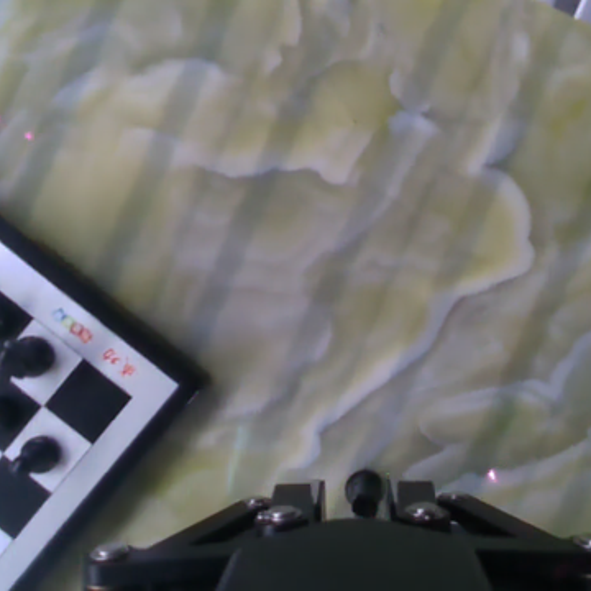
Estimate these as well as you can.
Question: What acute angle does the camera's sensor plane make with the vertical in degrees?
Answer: 85 degrees.

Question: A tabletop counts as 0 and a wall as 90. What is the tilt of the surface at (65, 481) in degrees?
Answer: 3 degrees.

